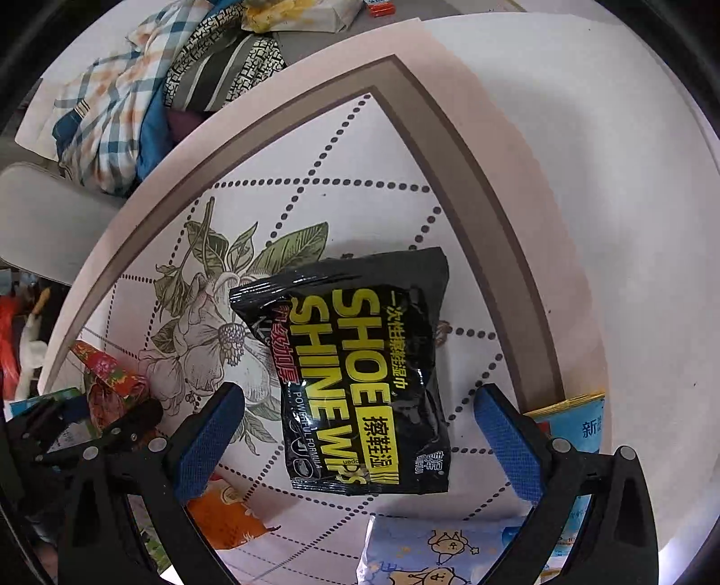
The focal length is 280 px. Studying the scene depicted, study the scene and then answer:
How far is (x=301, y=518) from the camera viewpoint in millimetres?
138

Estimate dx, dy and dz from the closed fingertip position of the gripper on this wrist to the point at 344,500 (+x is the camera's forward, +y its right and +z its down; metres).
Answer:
(0.000, -0.008, 0.074)

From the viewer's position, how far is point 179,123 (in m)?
0.464

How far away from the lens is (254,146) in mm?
118

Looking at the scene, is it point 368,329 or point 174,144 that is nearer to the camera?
point 368,329

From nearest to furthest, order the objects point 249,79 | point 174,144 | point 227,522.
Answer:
point 227,522
point 249,79
point 174,144

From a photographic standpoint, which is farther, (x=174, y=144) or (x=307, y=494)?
(x=174, y=144)

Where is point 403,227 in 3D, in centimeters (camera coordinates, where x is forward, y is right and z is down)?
(11.0, 1.9, -3.2)

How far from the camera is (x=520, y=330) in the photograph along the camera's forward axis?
0.104m

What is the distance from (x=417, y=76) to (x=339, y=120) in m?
0.046

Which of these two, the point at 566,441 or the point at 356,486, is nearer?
the point at 566,441

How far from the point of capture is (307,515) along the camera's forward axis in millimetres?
136

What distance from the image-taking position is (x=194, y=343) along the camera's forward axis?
0.137 metres

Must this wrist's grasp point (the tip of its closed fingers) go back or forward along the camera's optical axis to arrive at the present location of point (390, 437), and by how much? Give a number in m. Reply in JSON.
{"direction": "back", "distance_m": 0.028}

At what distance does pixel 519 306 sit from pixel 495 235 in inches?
1.24

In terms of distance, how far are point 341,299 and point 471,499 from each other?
12.9cm

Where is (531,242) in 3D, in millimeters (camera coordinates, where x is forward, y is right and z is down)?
(99, 74, -27)

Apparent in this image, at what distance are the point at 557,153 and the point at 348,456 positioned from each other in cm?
16.9

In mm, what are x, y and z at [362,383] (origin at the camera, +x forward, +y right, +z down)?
(96, 2, 28)

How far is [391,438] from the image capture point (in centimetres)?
10.2

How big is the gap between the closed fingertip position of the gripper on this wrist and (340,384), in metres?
0.034

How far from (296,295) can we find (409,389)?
2.04 inches

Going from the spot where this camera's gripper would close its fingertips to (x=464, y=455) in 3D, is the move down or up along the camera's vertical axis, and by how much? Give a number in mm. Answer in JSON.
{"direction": "down", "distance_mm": 36}

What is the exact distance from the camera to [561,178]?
92 millimetres

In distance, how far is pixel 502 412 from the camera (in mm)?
84

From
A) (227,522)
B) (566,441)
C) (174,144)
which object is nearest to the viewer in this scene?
(566,441)

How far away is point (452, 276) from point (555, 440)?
7.4cm
